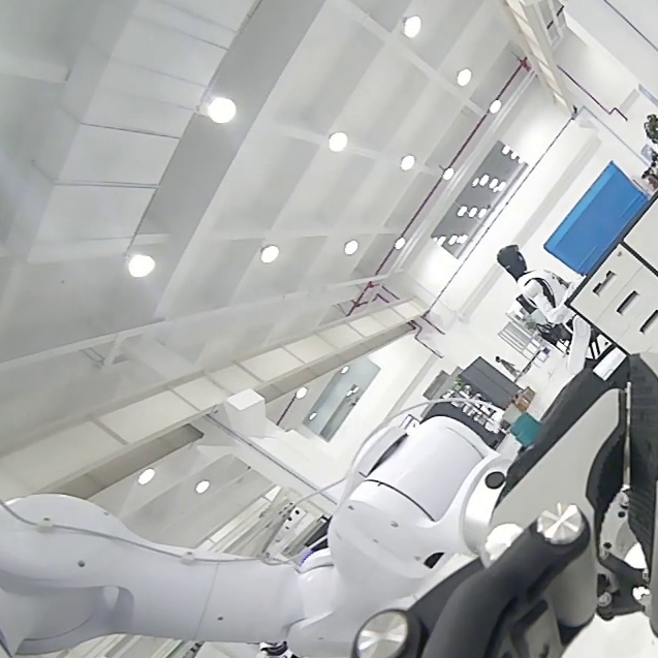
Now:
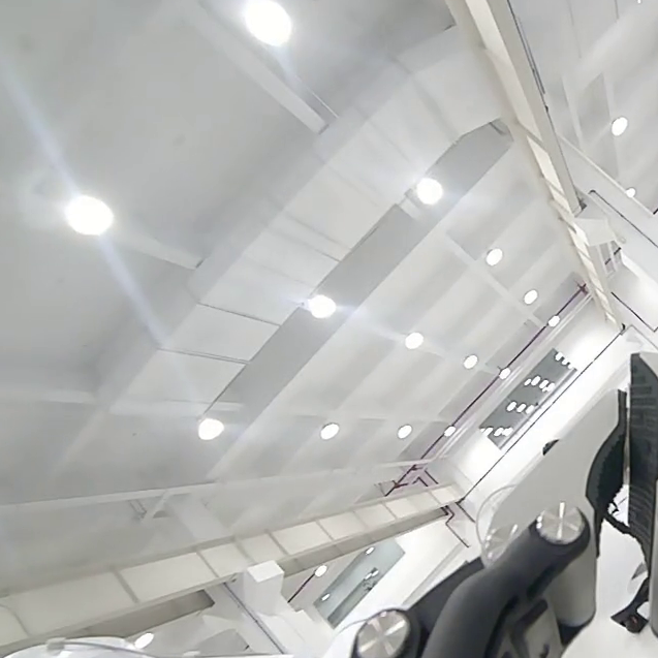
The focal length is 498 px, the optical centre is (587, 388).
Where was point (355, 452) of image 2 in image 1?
[304, 274]
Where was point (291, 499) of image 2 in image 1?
[250, 329]
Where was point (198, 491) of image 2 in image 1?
[150, 332]
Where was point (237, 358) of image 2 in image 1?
[144, 183]
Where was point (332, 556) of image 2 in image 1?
[308, 378]
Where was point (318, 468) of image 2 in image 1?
[269, 295]
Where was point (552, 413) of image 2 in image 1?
[506, 216]
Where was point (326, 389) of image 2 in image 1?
[254, 209]
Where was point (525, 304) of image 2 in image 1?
[458, 87]
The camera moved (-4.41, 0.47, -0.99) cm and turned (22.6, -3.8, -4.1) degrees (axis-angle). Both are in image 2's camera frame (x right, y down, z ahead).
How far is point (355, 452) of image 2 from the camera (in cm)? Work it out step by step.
Match in image 1: (304, 274)
Lens distortion: small
Without the rotation = (304, 274) rotated by (-22.6, 3.8, 4.1) degrees = (352, 456)
Parallax in y = 456 - 452 = 4 px, too small to triangulate
Estimated depth ≈ 574.6 cm
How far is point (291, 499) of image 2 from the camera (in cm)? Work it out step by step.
Match in image 1: (250, 329)
Lens distortion: too large to triangulate
Estimated depth ≈ 529.6 cm
